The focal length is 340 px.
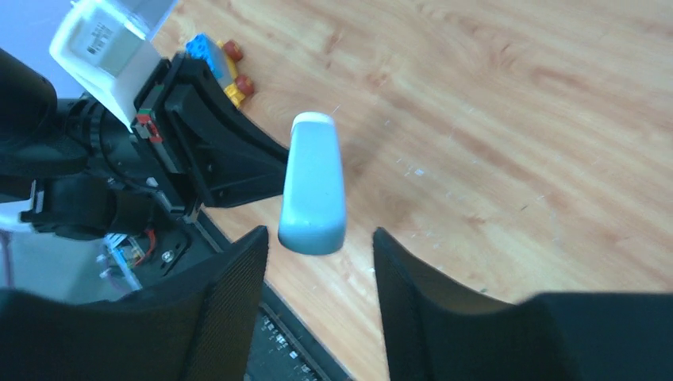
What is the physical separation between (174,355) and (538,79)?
38.8 cm

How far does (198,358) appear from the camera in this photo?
7.2 cm

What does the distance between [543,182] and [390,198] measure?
14.7 cm

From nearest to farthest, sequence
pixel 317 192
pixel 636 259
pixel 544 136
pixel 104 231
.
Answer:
pixel 317 192 → pixel 636 259 → pixel 544 136 → pixel 104 231

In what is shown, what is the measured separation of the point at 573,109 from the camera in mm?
321

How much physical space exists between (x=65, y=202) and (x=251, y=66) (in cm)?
28.6

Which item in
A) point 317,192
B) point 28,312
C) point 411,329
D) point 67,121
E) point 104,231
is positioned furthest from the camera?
point 104,231

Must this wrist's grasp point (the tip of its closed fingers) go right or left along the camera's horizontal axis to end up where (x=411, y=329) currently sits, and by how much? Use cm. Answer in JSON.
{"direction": "right", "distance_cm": 2.3}

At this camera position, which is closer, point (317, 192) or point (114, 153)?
point (317, 192)

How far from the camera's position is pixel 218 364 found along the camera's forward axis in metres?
0.08

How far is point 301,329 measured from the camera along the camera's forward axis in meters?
0.39

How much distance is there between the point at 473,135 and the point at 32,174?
0.38 m

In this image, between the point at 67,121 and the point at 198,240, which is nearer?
the point at 67,121

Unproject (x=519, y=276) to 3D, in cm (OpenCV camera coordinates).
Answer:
(17.1, 8.1, 31.2)

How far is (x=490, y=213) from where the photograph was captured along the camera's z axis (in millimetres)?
331

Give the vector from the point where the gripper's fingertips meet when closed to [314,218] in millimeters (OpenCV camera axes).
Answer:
(-2, -7, -8)

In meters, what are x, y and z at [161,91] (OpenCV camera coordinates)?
(-0.100, -0.056, 0.197)

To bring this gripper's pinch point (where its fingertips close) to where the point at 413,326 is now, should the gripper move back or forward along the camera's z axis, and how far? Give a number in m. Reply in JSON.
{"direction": "back", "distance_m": 0.078}

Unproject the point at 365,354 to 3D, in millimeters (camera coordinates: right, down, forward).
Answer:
(33, 171, 351)

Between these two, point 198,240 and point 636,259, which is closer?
point 636,259

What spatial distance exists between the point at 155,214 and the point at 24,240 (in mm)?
338

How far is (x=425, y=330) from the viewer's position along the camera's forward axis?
63mm

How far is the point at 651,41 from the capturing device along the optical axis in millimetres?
308

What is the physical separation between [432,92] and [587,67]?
14.5cm

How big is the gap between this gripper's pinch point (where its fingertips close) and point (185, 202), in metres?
0.14

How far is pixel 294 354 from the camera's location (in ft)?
1.25

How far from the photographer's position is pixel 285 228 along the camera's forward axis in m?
0.14
